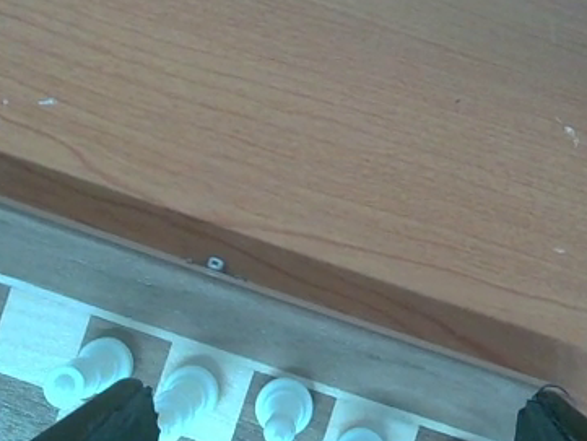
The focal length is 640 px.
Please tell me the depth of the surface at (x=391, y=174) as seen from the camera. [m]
0.250
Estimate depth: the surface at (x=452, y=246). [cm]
24.8
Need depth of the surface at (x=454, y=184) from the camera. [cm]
24.8
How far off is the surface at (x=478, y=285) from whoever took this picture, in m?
0.247
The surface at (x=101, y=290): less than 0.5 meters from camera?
Yes.
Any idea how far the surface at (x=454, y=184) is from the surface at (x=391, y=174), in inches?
1.0
